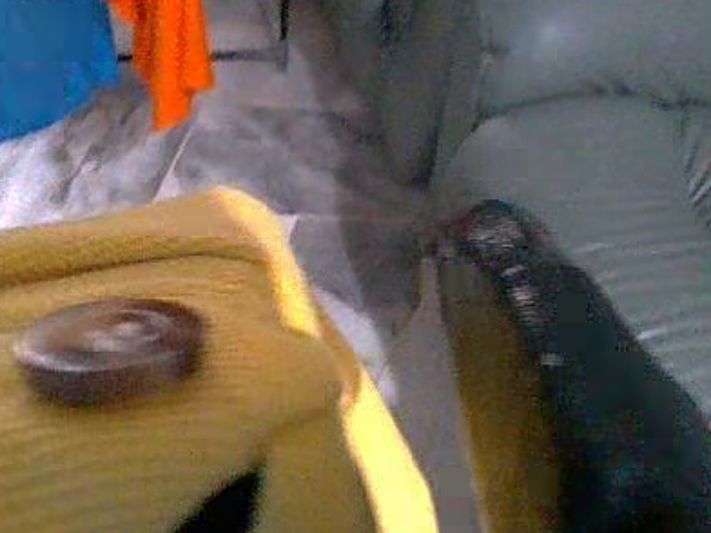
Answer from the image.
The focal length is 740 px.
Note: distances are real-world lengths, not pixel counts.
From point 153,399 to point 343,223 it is one hundred nine centimetres.
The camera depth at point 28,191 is one hundred twelve centimetres.
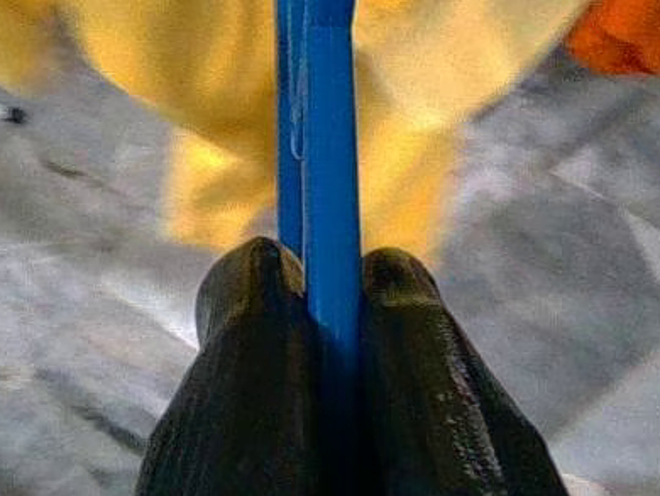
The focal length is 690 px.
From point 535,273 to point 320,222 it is ninety-three centimetres.
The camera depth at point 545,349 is ninety-two centimetres.
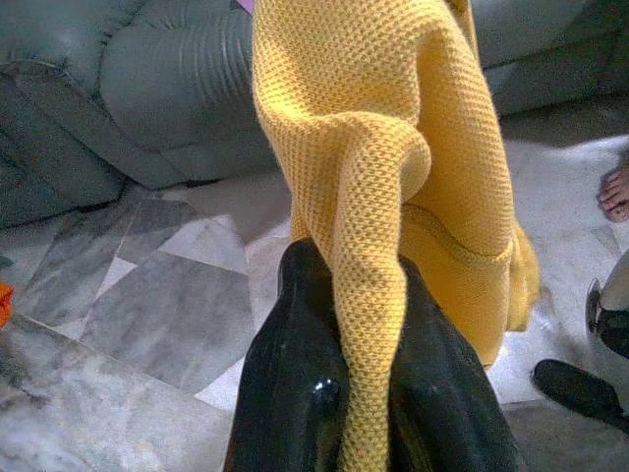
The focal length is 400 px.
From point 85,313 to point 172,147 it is forty-eight centimetres.
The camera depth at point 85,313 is one hundred centimetres.
